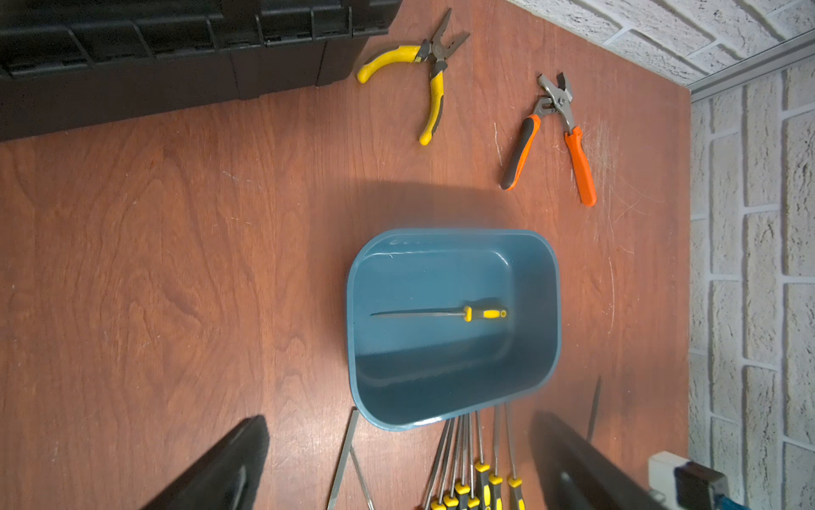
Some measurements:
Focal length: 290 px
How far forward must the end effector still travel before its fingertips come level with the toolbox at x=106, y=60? 11.4 cm
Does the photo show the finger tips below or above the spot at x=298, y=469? above
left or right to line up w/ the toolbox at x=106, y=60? left
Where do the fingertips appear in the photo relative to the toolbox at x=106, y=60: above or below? below
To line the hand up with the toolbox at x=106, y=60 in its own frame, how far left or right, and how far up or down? 15.3 cm left, 10.9 cm up
